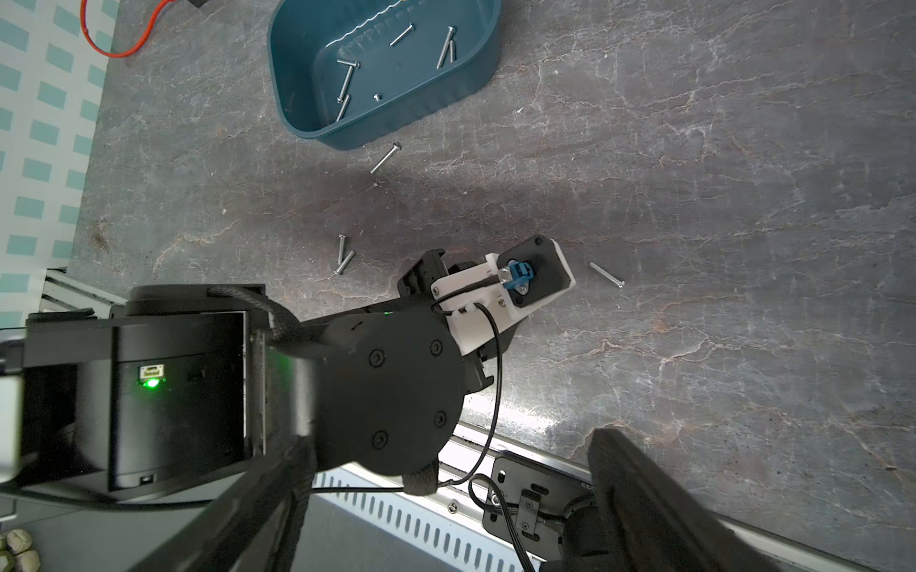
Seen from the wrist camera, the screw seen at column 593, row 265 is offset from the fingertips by 0.129 m right.
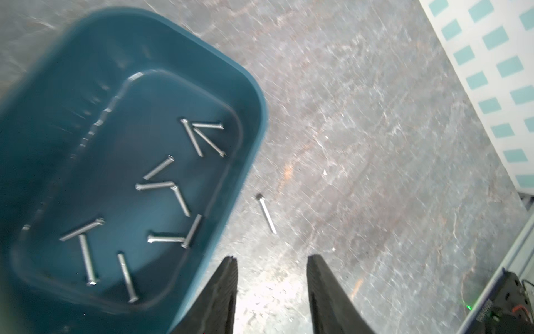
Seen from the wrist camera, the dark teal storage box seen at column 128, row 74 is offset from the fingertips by 0.146 m left.
